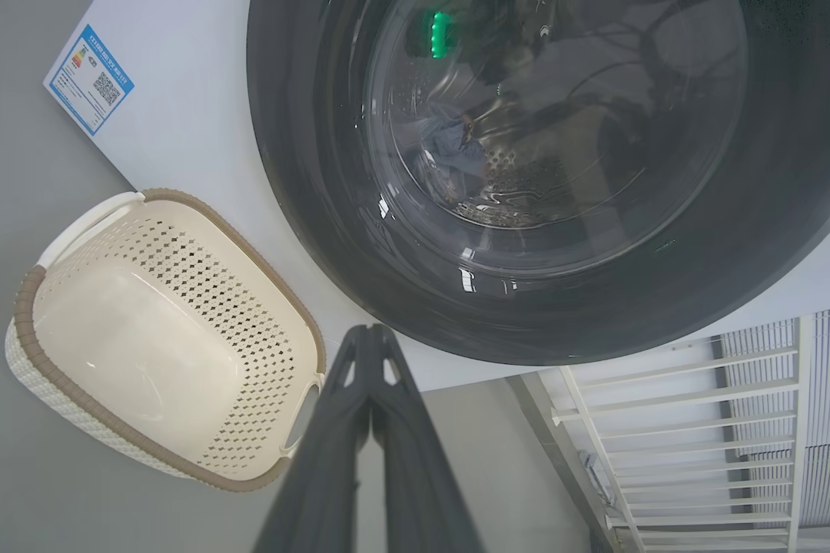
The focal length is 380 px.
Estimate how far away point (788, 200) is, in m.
0.262
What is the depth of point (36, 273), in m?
0.260
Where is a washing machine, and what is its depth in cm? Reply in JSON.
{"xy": [546, 181], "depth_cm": 36.0}
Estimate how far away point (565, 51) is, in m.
0.293
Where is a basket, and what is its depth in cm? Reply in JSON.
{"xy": [163, 340], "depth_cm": 45.9}
